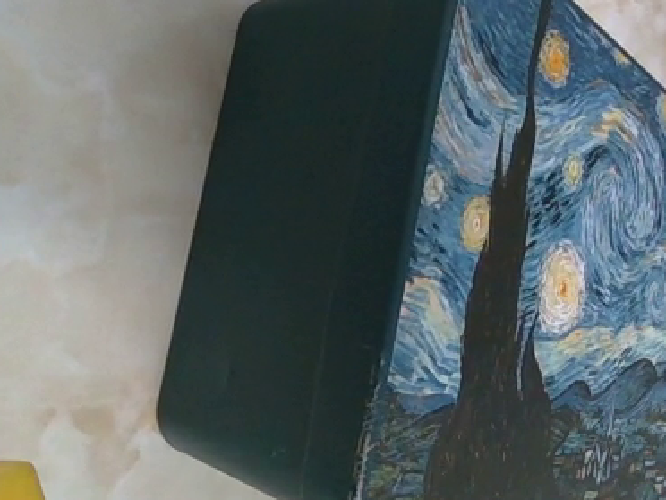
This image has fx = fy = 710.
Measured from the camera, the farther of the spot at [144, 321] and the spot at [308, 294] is the spot at [144, 321].
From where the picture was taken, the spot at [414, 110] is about 13.4 centimetres away.
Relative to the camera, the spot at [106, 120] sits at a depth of 16.8 centimetres.
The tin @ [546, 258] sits 16.3 centimetres from the camera.
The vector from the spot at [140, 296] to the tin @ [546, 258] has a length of 9.9 centimetres.
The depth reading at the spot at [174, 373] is 17.9 centimetres.
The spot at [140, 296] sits 17.7 centimetres from the camera.
